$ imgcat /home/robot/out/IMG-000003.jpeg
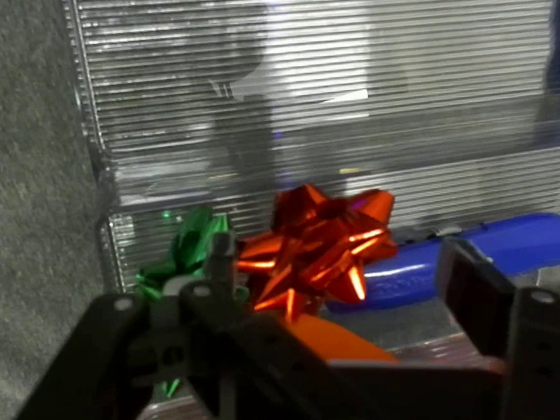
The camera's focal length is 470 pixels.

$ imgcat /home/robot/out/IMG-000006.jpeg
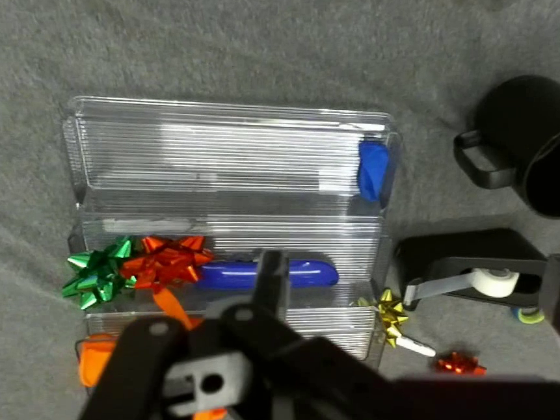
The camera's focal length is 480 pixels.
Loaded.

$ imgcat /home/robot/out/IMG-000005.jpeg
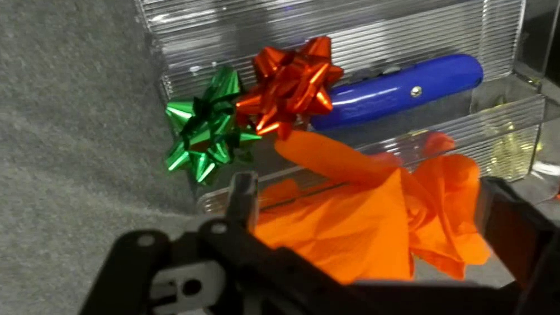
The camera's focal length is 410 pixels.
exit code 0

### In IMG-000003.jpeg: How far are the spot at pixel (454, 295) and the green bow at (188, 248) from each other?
3.5 inches

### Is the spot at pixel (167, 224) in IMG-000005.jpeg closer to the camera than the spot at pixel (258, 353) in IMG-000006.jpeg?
no

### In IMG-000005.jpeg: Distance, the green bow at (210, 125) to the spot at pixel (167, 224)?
5.8 inches

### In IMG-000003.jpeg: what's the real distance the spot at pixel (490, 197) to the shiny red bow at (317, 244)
4.3 inches

